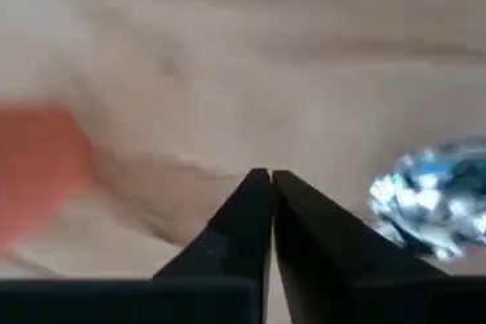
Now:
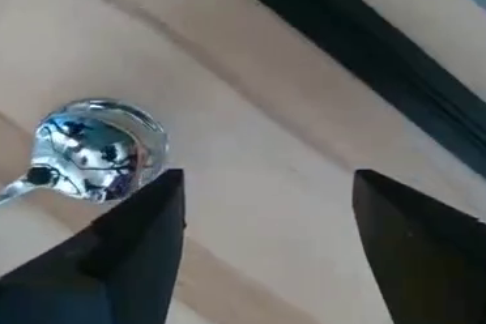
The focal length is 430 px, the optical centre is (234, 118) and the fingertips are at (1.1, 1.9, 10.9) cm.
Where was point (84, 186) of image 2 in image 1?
[453, 242]
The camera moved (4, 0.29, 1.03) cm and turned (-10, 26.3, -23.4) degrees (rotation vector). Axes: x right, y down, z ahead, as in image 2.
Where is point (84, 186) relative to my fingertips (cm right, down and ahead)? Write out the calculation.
Match in image 1: (453, 242)
Lens distortion: small
Corrected for the turn = (453, 242) rotated by (10, -26.3, 23.4) degrees = (197, 187)
Parallax in x = 197 − 84 = 113 px
Pixels from centre = 197 − 234 = -37 px
Depth = (focal length × move right − pixels from centre × move ahead) ÷ parallax = (430 × 4 − (-37) × 1.03) ÷ 113 = (1720 − (-38.11)) ÷ 113 = 1758.11 ÷ 113 = 15.6 cm
Right of the camera = (x − centre x) × depth ÷ focal length = (84 − 234) × 15.6 ÷ 430 = -5.4 cm
Down from the camera = (y − centre y) × depth ÷ focal length = (186 − 118) × 15.6 ÷ 430 = 2.5 cm
Offset = (right, down, depth) − fingertips = (-5.4, 2.5, 15.6) − (1.1, 1.9, 10.9) = (-6.5, 0.6, 4.7) cm
Between the fingers? no
